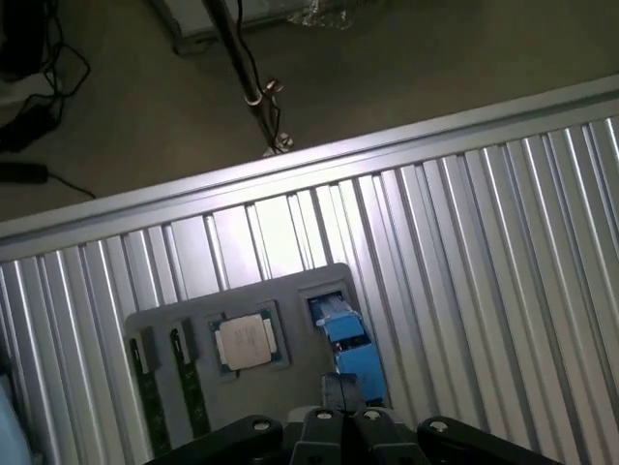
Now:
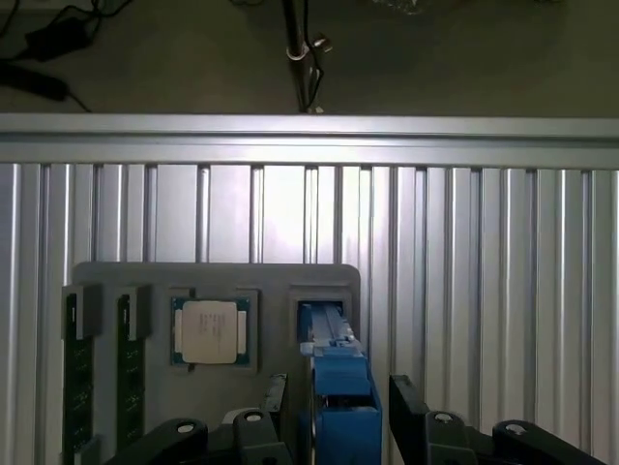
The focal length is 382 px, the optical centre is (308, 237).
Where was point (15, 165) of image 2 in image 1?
[58, 251]
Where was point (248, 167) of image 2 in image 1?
[241, 206]
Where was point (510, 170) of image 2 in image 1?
[444, 159]
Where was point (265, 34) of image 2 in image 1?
[217, 76]
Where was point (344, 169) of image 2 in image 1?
[317, 189]
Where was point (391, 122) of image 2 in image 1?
[343, 144]
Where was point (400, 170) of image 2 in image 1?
[360, 179]
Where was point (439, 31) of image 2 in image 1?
[373, 36]
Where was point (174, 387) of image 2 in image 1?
[228, 394]
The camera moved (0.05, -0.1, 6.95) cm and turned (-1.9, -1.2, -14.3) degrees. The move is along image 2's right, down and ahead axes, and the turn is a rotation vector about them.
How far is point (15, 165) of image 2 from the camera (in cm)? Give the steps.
Same point in image 1: (58, 251)
Lens distortion: small
Corrected for the turn = (58, 251) rotated by (1.9, 1.2, 14.3) degrees = (74, 178)
Shift in x = 74 − 15 = 59 px
Pixels from centre = 74 − 308 = -234 px
Depth = (focal length × move right − pixels from centre × move ahead) / shift = (382 × 0.05 − (-234) × 6.95) / 59 = (19.1 − (-1626.3)) / 59 = 1645.4 / 59 = 27.9 cm
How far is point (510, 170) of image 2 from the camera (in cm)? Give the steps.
Same point in image 1: (444, 159)
Lens distortion: small
Corrected for the turn = (444, 159) rotated by (1.9, 1.2, 14.3) degrees = (471, 183)
Shift in x = 471 − 510 = -39 px
Pixels from centre = 471 − 308 = 163 px
Depth = (focal length × move right − pixels from centre × move ahead) / shift = (382 × 0.05 − 163 × 6.95) / (-39) = (19.1 − 1132.85) / (-39) = -1113.75 / (-39) = 28.6 cm
